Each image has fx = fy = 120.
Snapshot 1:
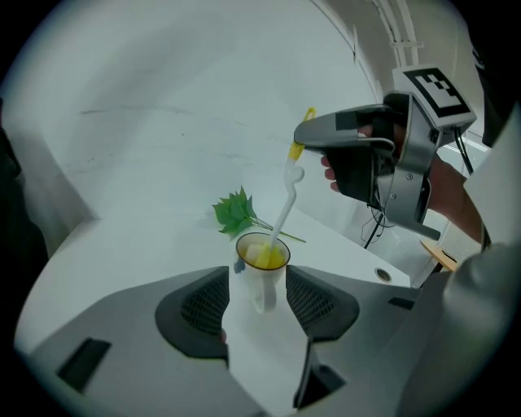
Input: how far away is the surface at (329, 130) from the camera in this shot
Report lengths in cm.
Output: approx. 10.4 cm
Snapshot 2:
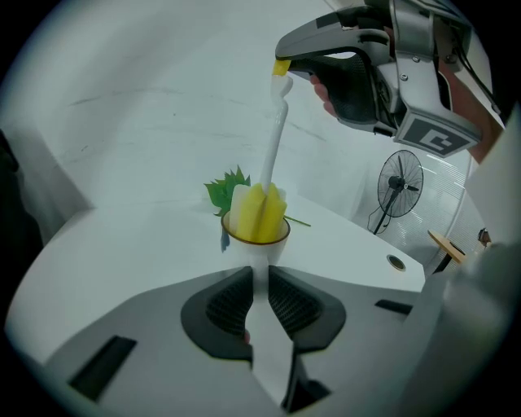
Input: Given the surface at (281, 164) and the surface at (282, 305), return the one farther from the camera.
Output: the surface at (281, 164)
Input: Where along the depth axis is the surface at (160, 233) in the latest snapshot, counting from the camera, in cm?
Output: approx. 23.1 cm
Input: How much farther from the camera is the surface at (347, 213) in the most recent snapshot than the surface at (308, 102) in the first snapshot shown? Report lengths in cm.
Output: 92.9 cm
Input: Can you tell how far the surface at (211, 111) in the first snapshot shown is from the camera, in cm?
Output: approx. 29.6 cm
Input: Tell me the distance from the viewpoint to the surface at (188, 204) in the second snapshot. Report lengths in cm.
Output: approx. 35.3 cm
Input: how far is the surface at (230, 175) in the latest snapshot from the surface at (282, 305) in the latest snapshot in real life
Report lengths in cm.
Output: approx. 30.8 cm
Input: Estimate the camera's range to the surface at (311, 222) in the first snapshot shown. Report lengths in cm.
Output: approx. 55.3 cm
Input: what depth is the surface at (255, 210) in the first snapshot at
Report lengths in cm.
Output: approx. 53.8 cm
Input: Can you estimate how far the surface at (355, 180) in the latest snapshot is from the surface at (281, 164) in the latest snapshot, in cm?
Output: approx. 108.8 cm
